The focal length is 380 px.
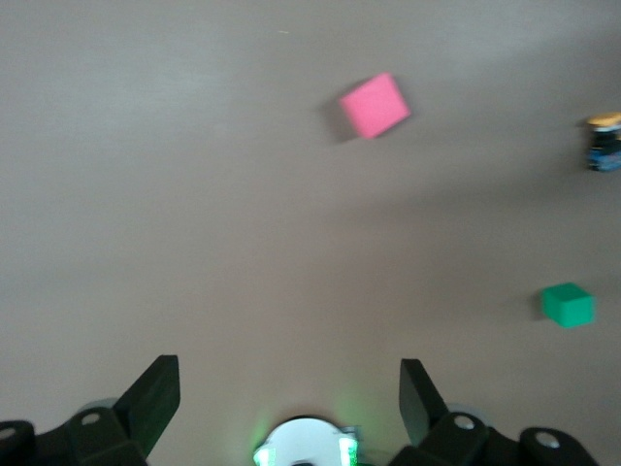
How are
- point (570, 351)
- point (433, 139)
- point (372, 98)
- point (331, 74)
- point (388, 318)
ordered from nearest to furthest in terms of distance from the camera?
1. point (372, 98)
2. point (331, 74)
3. point (433, 139)
4. point (388, 318)
5. point (570, 351)

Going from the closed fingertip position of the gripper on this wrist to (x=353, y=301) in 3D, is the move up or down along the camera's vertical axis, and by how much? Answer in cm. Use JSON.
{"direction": "down", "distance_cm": 4.4}

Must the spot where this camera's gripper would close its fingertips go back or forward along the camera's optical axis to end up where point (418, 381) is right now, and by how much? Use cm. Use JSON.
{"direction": "back", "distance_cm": 3.6}

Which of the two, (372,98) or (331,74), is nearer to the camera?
(372,98)

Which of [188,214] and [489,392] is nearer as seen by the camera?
[188,214]

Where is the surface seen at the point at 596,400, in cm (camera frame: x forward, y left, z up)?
(71.9, -54.5, -31.4)

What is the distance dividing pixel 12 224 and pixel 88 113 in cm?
21.1

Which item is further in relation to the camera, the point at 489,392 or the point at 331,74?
the point at 489,392

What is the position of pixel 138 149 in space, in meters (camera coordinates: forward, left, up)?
(0.527, 0.247, 0.124)

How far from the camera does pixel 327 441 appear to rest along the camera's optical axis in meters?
0.67

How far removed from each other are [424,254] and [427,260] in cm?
1.2

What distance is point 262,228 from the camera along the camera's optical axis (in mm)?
575

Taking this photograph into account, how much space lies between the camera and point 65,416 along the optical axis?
668mm

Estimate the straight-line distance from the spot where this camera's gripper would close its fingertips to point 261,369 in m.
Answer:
0.53

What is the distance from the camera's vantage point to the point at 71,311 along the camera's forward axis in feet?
1.98

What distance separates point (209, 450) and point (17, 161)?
1.928 feet

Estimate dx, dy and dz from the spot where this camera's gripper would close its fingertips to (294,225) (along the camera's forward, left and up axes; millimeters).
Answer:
(411, 19, 80)

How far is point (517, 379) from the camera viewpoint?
27.24 inches

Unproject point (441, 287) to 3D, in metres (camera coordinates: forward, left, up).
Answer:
(0.623, -0.213, -0.084)

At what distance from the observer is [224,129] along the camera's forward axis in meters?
0.53

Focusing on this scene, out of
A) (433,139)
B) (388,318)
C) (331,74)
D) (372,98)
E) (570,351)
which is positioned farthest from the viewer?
(570,351)

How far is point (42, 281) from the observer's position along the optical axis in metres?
0.58

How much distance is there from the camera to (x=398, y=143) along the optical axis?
54.3cm

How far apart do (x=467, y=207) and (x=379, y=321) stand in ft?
0.77

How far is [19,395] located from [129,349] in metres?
0.22

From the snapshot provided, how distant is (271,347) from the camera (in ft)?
2.11

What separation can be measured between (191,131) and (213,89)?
6.5 centimetres
